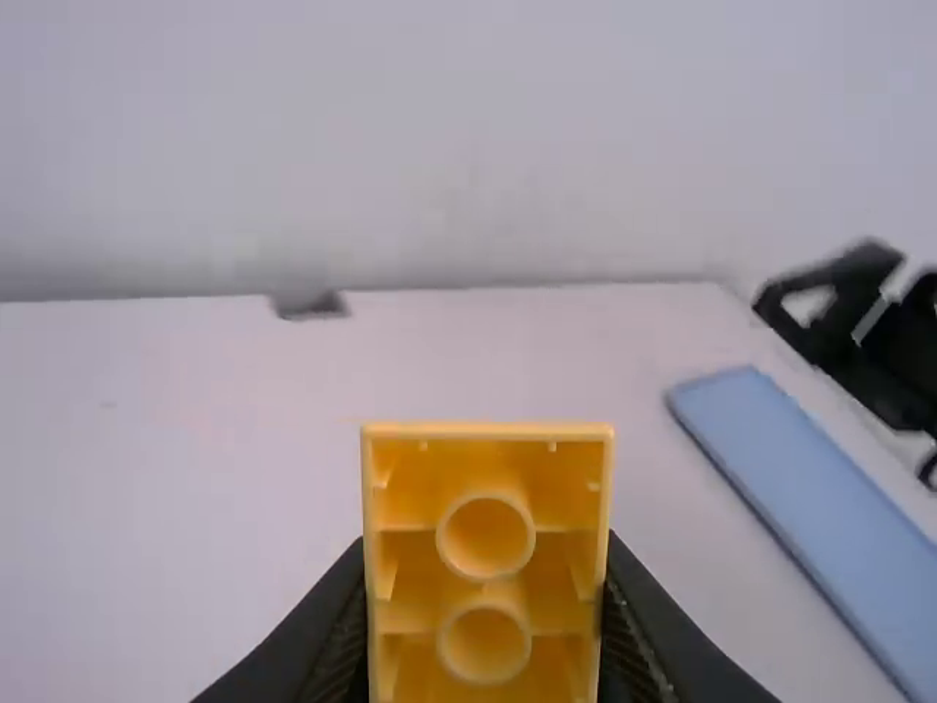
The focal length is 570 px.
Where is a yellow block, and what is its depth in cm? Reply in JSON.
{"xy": [486, 566], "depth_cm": 7.6}
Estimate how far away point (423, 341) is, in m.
0.52
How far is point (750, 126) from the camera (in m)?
0.72
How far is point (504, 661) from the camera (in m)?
0.08
